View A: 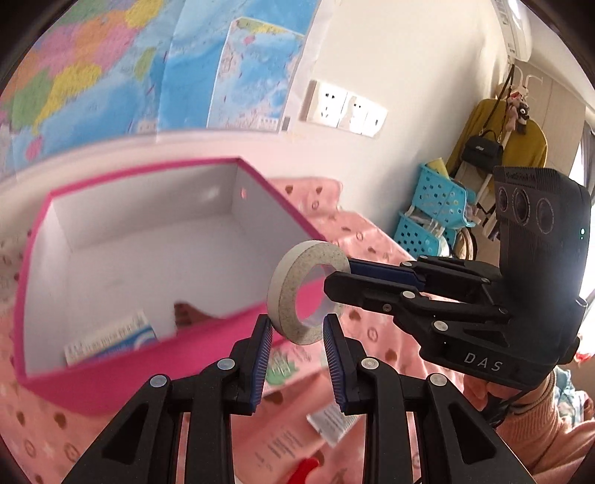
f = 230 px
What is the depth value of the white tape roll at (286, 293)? 4.3 in.
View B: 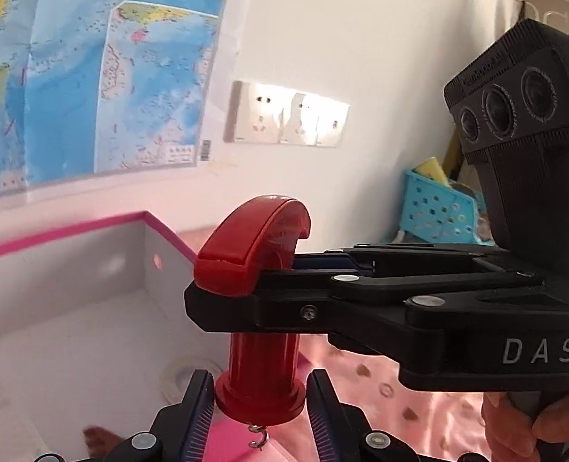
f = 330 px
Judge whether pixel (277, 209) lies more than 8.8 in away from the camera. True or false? False.
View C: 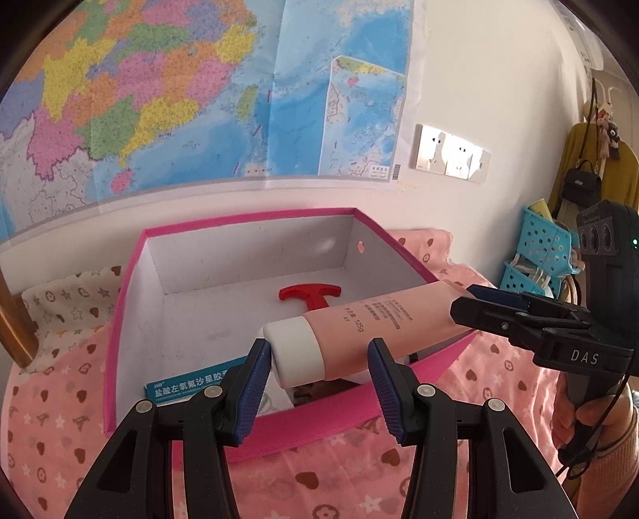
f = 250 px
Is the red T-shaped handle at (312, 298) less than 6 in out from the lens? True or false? False.
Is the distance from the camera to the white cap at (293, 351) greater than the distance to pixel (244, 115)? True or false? False.
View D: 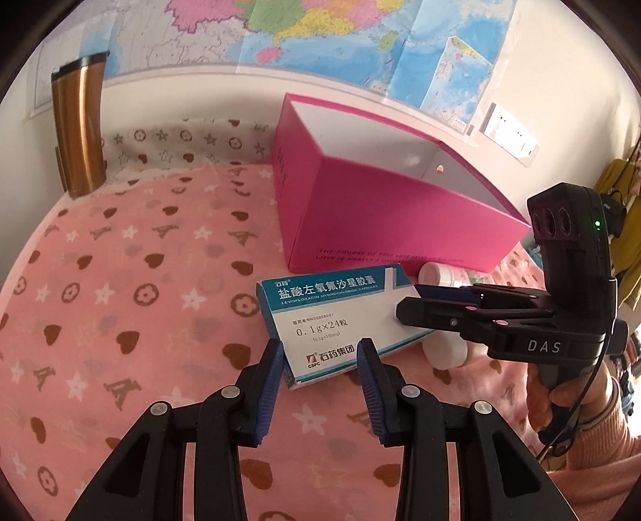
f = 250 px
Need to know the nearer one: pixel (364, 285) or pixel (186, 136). Pixel (364, 285).
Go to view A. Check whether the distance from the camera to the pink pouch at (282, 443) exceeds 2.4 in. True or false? True.
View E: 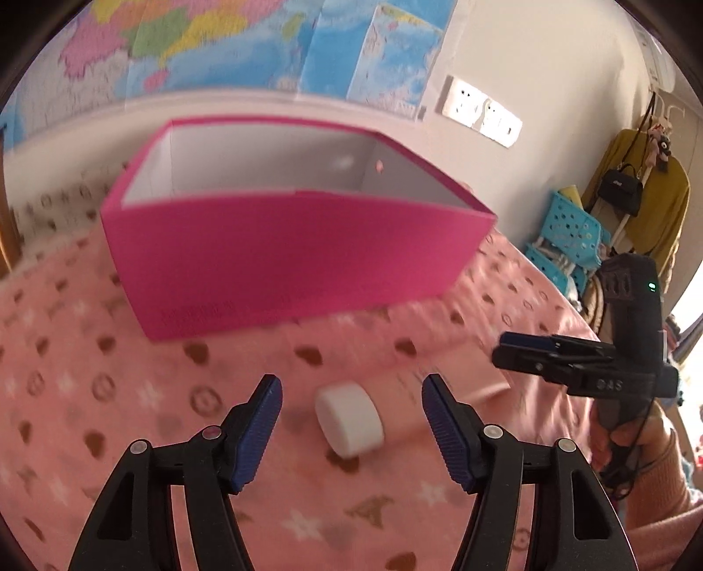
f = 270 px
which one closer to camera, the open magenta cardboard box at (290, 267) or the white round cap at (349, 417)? The white round cap.
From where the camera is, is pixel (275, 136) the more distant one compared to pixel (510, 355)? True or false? True.
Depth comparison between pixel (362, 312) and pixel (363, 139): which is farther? Pixel (363, 139).
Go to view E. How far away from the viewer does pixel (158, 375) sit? 5.6 in.
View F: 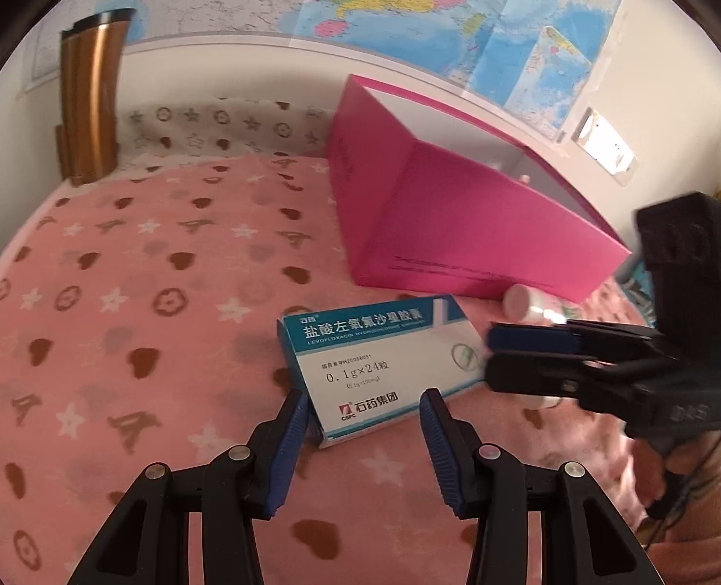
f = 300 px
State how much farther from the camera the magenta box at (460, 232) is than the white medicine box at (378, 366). 1.7 in.
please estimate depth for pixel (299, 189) 10.7 in.
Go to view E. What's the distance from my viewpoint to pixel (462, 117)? 15.2 in.
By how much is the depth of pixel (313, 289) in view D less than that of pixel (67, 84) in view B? 3.7 in.
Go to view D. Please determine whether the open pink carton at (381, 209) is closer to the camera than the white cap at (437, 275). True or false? True.
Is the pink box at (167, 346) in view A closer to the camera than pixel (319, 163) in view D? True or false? True.
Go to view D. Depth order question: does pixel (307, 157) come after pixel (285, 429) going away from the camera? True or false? True.
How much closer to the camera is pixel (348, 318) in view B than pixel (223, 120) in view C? 6.3 in.
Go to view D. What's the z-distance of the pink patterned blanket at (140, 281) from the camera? 6.2 in.
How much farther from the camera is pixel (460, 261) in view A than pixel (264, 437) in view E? 2.5 in.
